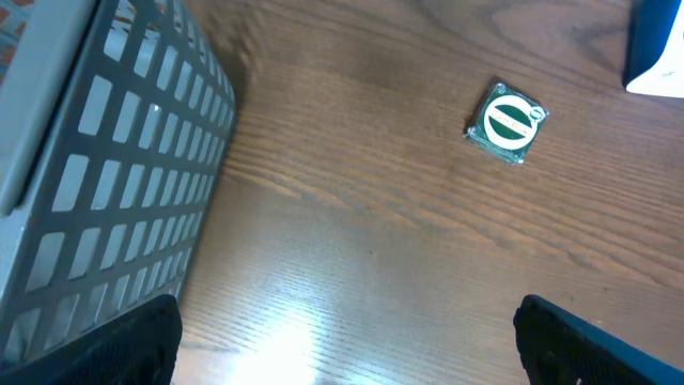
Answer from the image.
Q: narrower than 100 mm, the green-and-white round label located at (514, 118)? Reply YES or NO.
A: YES
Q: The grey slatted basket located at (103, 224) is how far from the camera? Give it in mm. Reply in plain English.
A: Looks like 186 mm.
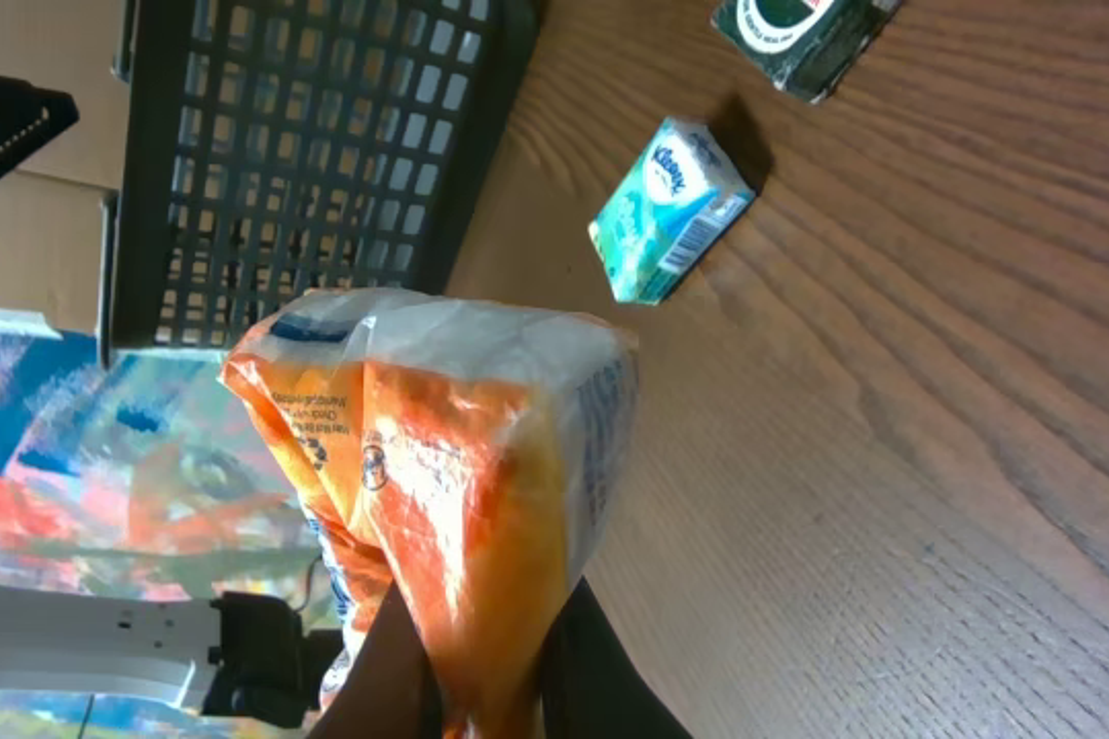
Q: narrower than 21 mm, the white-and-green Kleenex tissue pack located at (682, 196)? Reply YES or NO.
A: NO
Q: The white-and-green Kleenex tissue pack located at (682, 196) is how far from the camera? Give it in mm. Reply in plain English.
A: Looks like 286 mm.
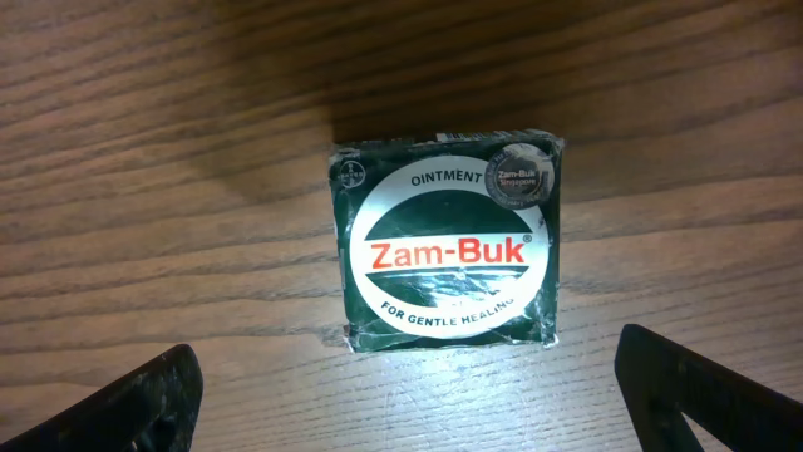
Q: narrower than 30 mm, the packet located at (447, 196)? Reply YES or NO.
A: NO
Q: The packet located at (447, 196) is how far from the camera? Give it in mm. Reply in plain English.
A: Looks like 111 mm.
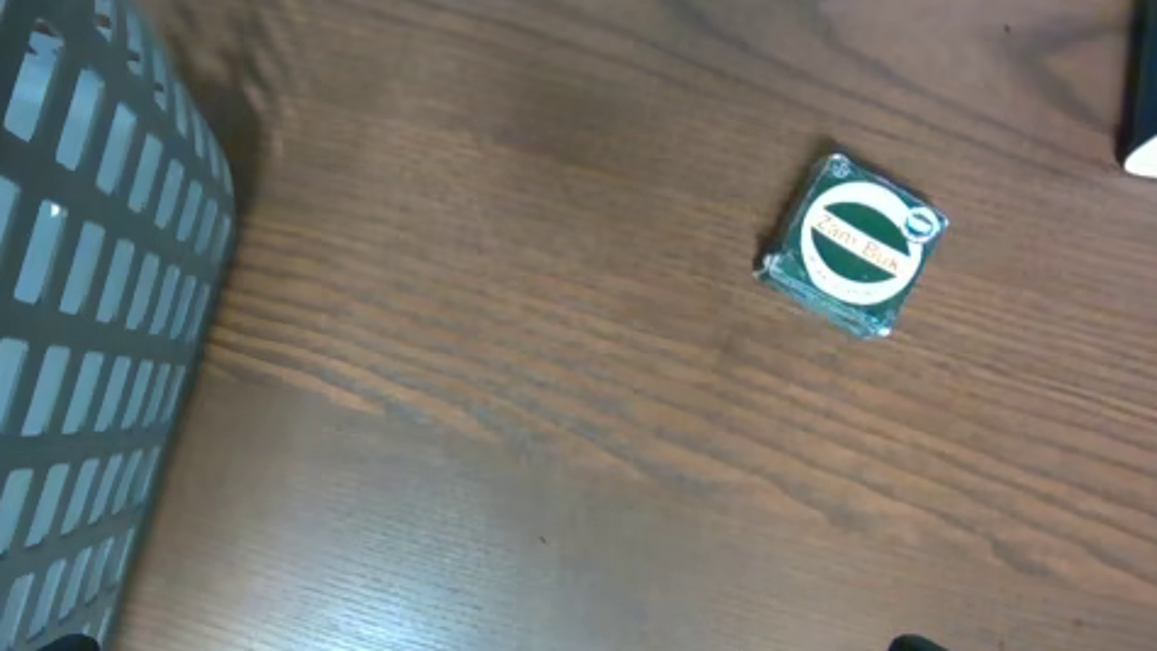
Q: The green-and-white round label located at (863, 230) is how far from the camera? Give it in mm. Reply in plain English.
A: Looks like 358 mm.
